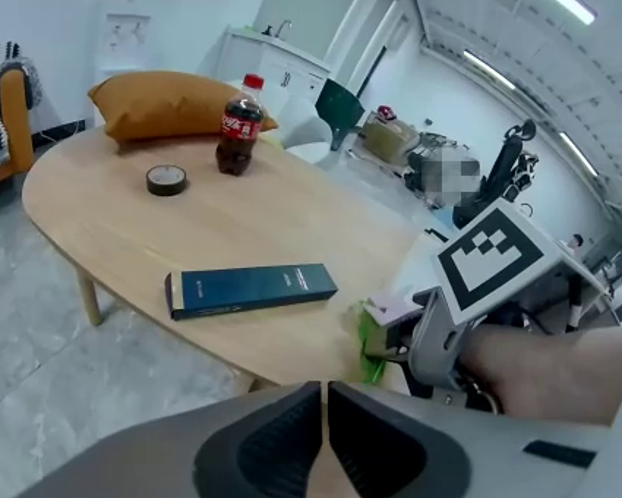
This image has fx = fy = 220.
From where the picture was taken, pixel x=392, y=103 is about 3.9m away.
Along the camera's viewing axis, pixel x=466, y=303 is 0.1m out.
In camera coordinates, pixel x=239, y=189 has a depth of 0.3m.
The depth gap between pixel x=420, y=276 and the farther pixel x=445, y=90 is 3.3m.
